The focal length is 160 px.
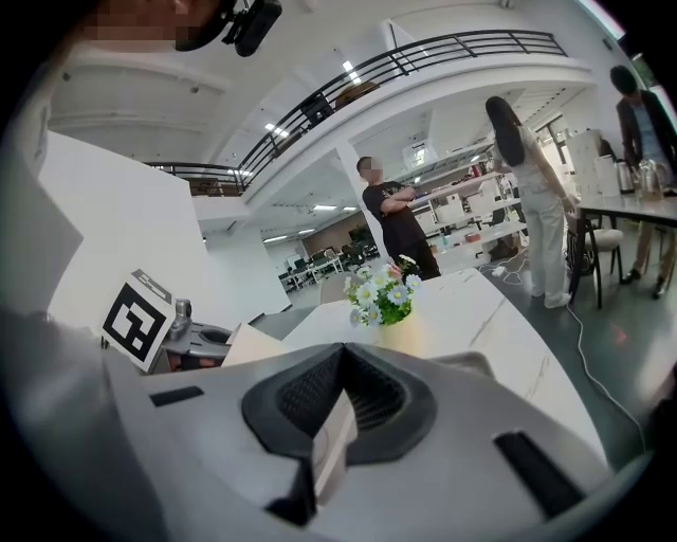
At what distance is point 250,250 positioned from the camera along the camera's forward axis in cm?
418.6

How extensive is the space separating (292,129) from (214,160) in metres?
2.89

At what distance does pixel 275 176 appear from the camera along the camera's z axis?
100.38 inches

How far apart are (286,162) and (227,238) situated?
2.73m

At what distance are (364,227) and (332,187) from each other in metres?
1.99

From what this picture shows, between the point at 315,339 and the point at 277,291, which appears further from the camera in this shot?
the point at 277,291

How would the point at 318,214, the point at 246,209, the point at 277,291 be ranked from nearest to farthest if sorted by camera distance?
the point at 246,209 < the point at 277,291 < the point at 318,214

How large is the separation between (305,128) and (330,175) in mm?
1179

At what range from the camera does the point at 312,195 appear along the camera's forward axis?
13.544 feet

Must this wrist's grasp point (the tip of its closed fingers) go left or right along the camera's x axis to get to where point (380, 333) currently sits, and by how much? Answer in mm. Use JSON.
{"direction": "right", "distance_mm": 81}

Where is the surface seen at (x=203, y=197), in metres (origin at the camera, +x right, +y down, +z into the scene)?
(-2.643, -1.322, 2.321)

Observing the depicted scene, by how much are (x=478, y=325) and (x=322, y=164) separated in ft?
9.57

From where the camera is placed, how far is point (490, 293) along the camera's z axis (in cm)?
31.7

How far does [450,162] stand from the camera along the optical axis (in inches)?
75.06

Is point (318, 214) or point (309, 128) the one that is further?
point (318, 214)

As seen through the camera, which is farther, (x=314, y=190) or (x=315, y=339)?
(x=314, y=190)

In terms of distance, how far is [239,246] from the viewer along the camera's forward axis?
3.96 metres

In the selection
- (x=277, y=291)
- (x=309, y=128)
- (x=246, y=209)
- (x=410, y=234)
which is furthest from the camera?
(x=277, y=291)

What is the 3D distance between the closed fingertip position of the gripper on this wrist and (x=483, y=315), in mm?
353

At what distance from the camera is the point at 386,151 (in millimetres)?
3067

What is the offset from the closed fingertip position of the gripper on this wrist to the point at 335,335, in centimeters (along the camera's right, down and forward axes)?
(-1.6, 15.6, 36.5)

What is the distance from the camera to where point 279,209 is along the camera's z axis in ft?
12.67

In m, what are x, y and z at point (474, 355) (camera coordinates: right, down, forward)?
(0.198, 0.133, 0.184)

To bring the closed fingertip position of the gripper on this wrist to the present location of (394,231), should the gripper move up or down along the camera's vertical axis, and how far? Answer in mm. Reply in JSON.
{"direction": "up", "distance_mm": 339}

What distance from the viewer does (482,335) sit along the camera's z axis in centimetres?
23.1

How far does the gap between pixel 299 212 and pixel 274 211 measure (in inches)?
34.36

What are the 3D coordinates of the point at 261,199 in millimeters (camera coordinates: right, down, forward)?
(-1610, -1339, 2833)
